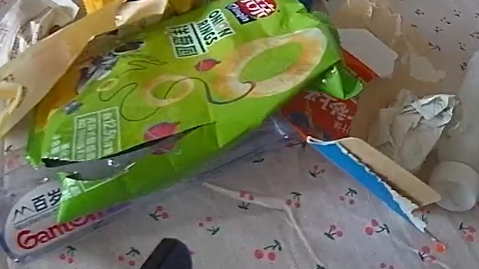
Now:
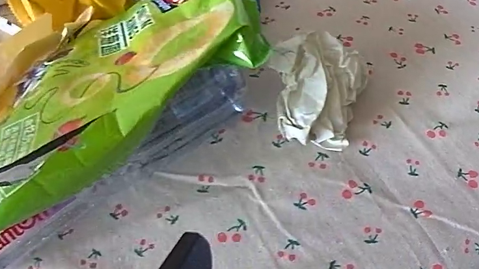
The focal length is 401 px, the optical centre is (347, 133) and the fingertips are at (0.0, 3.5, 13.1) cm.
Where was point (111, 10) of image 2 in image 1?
[178, 6]
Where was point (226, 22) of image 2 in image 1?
[322, 52]
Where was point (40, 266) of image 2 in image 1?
[73, 256]
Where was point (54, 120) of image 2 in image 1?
[139, 119]
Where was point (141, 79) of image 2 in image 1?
[237, 94]
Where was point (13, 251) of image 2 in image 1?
[55, 243]
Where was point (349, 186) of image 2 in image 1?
[372, 224]
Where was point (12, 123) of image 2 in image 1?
[86, 113]
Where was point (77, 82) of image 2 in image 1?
[156, 81]
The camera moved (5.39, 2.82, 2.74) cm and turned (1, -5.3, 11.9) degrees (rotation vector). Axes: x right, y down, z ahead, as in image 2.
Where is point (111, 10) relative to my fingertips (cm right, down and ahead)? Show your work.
In image 1: (178, 6)
Lens distortion: too large to triangulate
Depth ≈ 23.4 cm
Right of the camera ≈ -16.3 cm
Down from the camera ≈ -8.6 cm
Offset = (right, down, depth) - fingertips = (-16.3, -8.6, 23.4) - (0.0, 3.5, 13.1) = (-16.3, -12.1, 10.3) cm
Between the fingers? no
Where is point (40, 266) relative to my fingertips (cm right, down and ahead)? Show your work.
In image 1: (73, 256)
Lens distortion: too large to triangulate
Depth ≈ 17.3 cm
Right of the camera ≈ -17.9 cm
Down from the camera ≈ 7.8 cm
Offset = (right, down, depth) - fingertips = (-17.9, 7.8, 17.3) - (0.0, 3.5, 13.1) = (-17.9, 4.3, 4.2) cm
Between the fingers? no
